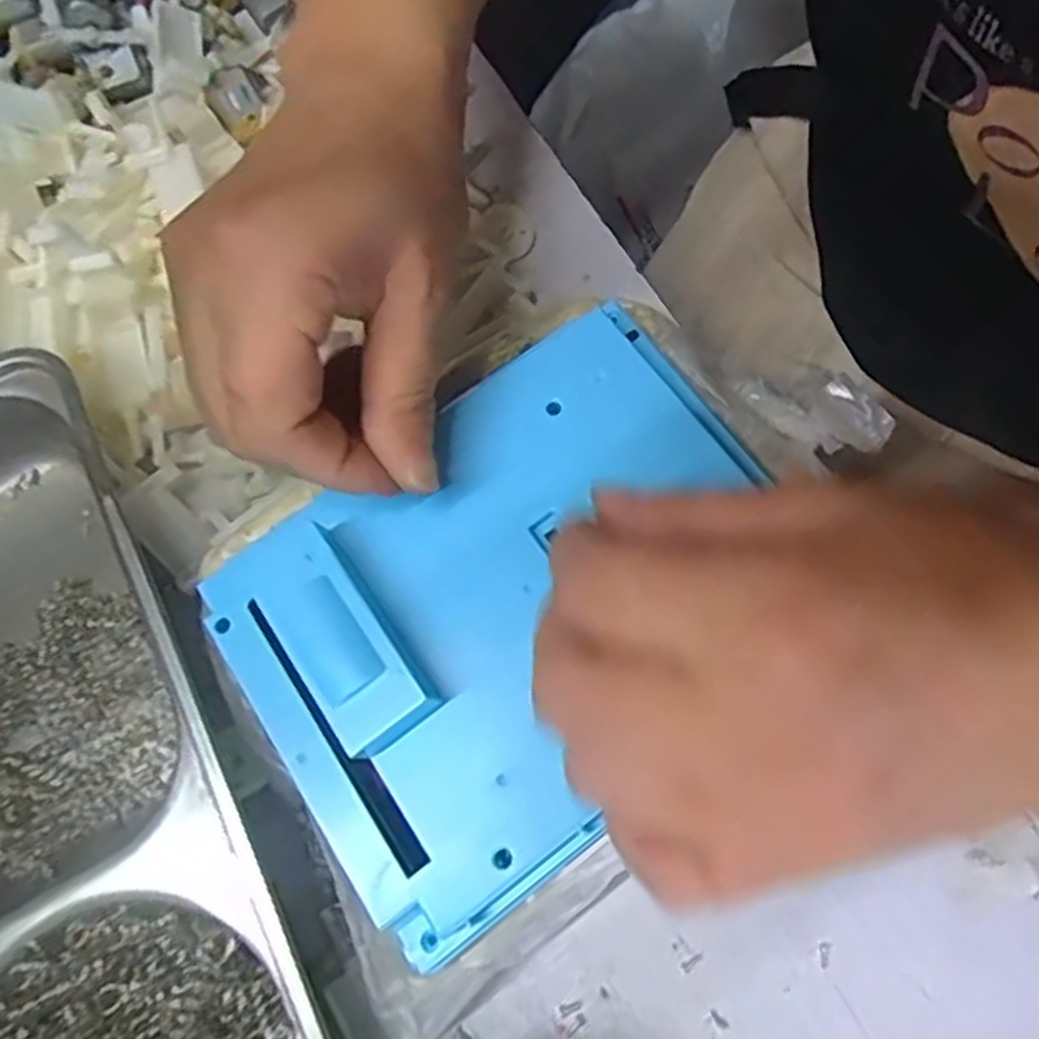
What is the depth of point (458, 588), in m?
0.22
